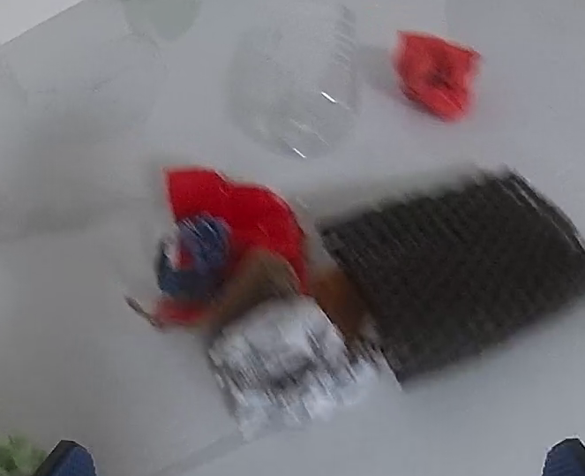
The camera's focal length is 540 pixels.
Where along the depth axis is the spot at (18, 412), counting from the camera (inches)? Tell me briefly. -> The spot at (18, 412) lies at roughly 11.1 in from the camera.
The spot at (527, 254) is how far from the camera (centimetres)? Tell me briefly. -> The estimated depth of the spot at (527, 254) from the camera is 25.0 cm.
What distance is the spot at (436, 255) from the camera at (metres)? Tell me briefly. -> Seen from the camera, the spot at (436, 255) lies at a depth of 0.252 m.
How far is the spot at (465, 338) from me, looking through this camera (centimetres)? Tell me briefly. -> From where the picture was taken, the spot at (465, 338) is about 22.1 cm away.
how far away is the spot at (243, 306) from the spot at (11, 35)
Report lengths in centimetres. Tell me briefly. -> From the spot at (11, 35) to the spot at (243, 306) it is 66.5 cm.
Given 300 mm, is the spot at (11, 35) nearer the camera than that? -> Nope.
